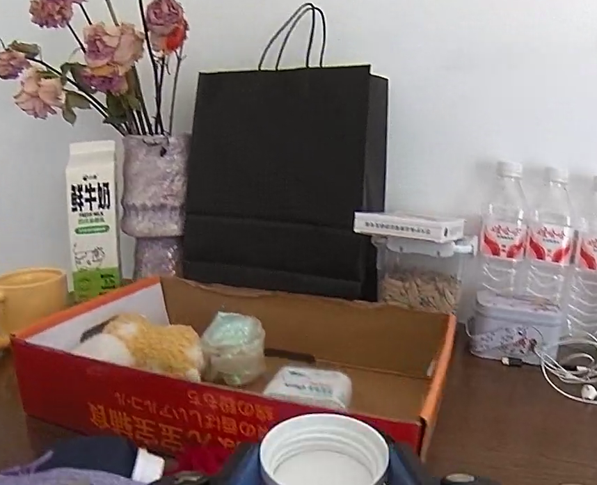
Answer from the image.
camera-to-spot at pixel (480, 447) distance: 36.4 cm.
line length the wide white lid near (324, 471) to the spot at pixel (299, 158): 54.3 cm.
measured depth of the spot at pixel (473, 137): 66.5 cm.
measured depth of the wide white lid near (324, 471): 12.2 cm.
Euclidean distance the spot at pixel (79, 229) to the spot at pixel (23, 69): 31.0 cm.
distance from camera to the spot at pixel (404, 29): 67.8 cm.
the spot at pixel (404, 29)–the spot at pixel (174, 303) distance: 48.0 cm.
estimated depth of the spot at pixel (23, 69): 74.0 cm.
